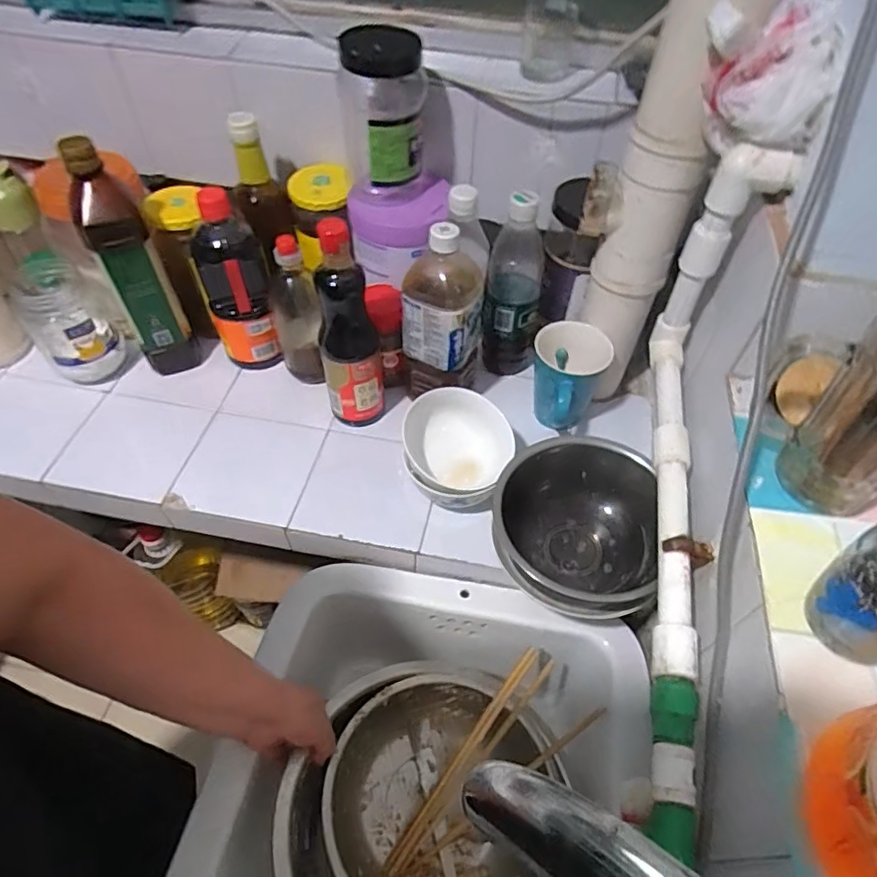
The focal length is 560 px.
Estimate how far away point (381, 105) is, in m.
0.567
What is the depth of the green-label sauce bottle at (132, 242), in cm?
65.6
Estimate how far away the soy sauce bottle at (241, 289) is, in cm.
68.8
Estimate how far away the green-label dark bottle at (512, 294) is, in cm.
68.6
